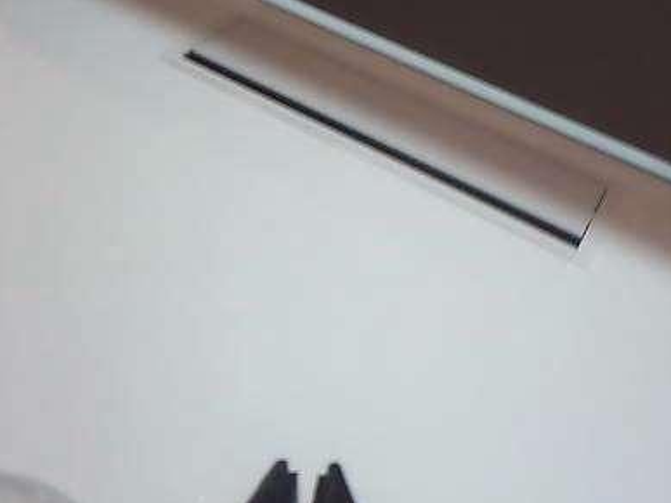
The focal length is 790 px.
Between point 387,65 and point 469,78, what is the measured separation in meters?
0.079

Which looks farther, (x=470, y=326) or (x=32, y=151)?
(x=32, y=151)

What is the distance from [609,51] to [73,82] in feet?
1.409

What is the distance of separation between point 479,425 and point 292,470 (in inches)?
4.40

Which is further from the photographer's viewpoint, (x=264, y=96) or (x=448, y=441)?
(x=264, y=96)

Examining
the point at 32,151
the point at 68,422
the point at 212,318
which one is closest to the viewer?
the point at 68,422

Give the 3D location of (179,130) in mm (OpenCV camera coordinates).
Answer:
(-119, -93, 608)

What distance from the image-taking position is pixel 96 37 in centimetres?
68.0

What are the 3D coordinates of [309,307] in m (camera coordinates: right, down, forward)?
(-0.016, 0.035, 0.502)

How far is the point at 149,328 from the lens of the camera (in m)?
0.473

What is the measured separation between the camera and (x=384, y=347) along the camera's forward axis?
48.8 centimetres

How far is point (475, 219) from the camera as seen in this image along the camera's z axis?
1.927 feet

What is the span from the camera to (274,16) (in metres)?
0.757

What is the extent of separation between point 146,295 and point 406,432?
17.6 centimetres

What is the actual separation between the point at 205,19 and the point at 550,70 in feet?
1.050

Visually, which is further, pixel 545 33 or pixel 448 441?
pixel 545 33

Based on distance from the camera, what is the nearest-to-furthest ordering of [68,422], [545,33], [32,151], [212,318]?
[68,422], [212,318], [32,151], [545,33]

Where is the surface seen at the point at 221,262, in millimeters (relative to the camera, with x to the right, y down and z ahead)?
(-74, 7, 517)

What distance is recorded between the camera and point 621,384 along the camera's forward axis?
49.6 cm

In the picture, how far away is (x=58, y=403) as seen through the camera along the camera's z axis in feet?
1.416

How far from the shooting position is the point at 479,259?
0.557 m

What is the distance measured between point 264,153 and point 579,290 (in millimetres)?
255

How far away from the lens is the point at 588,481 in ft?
1.458
